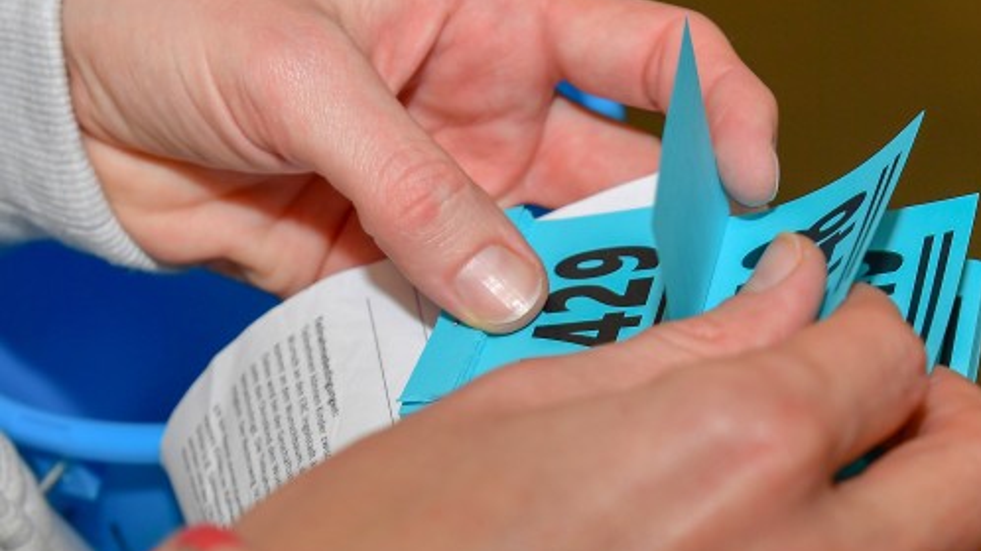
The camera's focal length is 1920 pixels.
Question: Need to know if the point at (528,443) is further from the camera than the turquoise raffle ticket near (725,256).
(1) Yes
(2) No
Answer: (2)

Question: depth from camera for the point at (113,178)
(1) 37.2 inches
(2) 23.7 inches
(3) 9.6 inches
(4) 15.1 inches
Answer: (4)

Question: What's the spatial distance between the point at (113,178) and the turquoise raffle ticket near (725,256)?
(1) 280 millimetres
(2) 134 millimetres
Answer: (2)

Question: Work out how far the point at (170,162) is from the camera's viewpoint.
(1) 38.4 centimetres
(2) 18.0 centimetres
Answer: (1)

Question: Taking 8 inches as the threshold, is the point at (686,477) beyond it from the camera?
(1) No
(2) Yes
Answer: (2)

